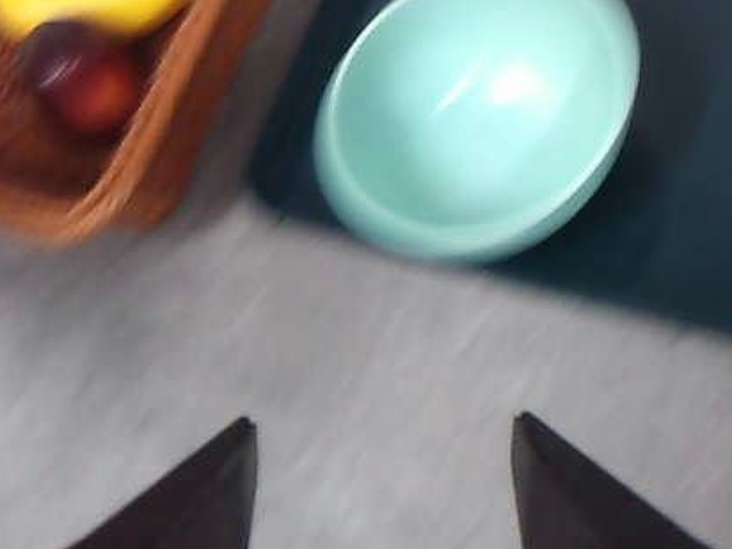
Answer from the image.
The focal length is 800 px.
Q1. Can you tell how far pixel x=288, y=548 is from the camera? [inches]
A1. Roughly 13.1 in.

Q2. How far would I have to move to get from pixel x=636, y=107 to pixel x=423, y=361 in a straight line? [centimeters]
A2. Roughly 14.0 cm.

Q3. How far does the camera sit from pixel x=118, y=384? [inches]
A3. Roughly 15.6 in.

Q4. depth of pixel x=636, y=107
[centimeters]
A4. Roughly 33.6 cm.

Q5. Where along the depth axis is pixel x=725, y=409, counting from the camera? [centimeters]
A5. Roughly 28.5 cm.

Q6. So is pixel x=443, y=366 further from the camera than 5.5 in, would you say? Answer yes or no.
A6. Yes.

